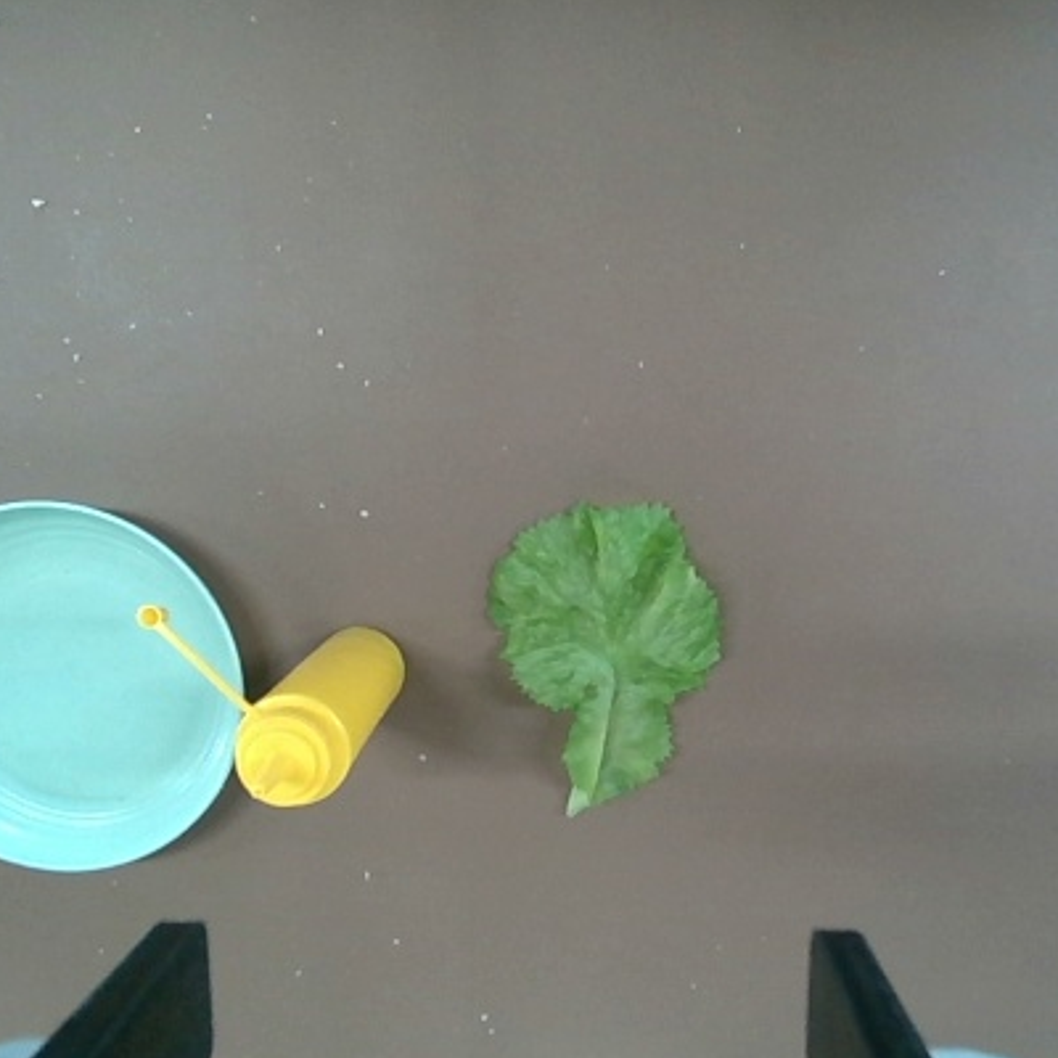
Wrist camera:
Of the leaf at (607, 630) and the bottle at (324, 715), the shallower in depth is the bottle.
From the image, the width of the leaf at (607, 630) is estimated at 11 centimeters.
